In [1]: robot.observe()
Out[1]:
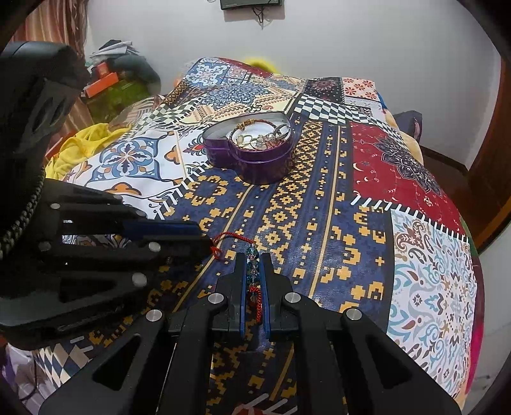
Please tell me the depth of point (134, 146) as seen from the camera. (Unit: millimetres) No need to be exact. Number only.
221
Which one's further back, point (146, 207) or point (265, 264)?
point (146, 207)
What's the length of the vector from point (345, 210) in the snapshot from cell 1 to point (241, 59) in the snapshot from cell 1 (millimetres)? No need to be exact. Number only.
1471
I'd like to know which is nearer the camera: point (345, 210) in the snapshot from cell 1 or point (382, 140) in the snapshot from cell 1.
point (345, 210) in the snapshot from cell 1
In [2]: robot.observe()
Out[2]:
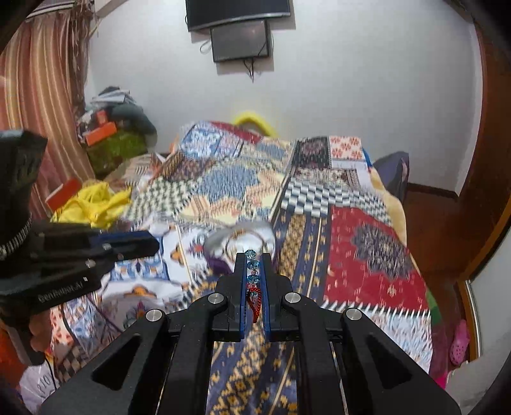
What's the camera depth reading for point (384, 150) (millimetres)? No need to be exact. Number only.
1213
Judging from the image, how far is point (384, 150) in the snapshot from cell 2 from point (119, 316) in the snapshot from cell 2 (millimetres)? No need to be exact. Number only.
1695
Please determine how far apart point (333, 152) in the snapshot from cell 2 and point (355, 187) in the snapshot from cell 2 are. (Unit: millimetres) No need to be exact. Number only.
185
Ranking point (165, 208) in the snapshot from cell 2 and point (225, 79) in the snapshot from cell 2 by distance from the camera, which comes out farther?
point (225, 79) in the snapshot from cell 2
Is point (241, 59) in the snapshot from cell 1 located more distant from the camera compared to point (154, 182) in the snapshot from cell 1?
Yep.
